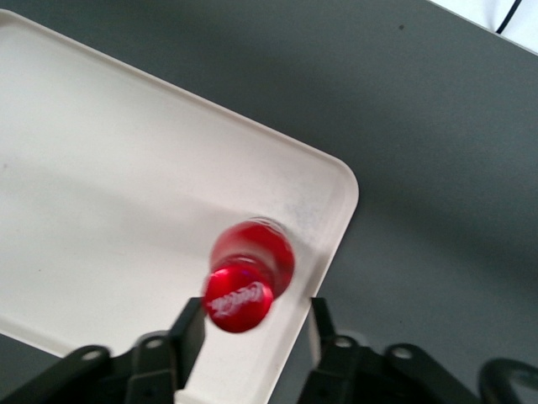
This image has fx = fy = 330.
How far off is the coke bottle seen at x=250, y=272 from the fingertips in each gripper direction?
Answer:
1 millimeter left, 22 millimeters up and 3 millimeters back, relative to the hand.
